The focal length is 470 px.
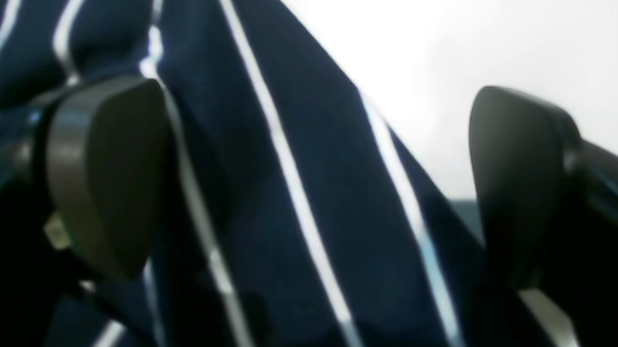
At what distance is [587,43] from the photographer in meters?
0.12

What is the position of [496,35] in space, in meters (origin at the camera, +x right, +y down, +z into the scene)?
(0.049, -0.036, 0.122)

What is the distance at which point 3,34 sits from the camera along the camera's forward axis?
0.11 metres

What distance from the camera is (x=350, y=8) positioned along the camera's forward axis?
0.13 metres

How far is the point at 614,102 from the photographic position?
4.64 inches

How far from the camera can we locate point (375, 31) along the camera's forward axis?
12.7cm

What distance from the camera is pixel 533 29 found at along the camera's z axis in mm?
120

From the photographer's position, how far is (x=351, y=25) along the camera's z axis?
0.13 m

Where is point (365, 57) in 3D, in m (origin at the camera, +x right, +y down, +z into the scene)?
(0.016, -0.032, 0.128)

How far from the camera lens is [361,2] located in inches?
5.01

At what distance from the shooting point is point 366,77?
0.419ft
